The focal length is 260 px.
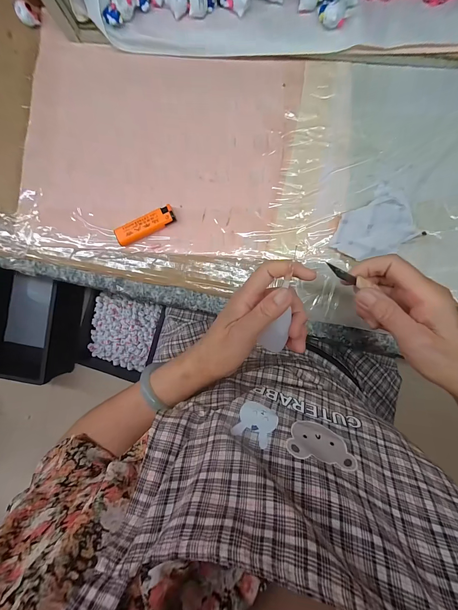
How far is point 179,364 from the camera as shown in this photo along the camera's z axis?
0.841 ft

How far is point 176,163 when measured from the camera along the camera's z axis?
34.2cm

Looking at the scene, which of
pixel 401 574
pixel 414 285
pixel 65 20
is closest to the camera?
pixel 401 574

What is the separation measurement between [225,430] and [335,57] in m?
0.446

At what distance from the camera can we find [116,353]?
1.083 meters

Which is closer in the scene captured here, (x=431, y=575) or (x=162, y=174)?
(x=431, y=575)

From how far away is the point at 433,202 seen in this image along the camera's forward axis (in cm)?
31.0

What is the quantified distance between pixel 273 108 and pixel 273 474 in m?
0.401

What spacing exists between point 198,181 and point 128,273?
0.505 ft

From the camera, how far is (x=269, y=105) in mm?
332

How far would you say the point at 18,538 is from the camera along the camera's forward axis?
0.190 m

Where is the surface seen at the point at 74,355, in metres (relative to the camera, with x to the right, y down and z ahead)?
(-0.640, 0.208, 1.069)

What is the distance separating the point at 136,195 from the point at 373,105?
0.318 metres

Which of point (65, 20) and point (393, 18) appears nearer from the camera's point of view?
point (393, 18)

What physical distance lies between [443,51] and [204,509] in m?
0.517

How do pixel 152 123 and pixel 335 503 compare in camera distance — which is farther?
pixel 152 123

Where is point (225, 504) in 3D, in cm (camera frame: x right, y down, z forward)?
(-0.2, 12.1, 15.6)

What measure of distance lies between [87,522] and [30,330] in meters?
1.374

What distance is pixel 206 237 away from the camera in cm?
33.6

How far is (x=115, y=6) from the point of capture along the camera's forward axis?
319 mm

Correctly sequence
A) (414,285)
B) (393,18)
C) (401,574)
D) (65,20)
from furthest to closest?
1. (65,20)
2. (393,18)
3. (414,285)
4. (401,574)

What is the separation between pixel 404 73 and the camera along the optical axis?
32.1 cm

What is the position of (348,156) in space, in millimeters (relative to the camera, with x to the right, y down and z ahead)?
(147, -182, 318)
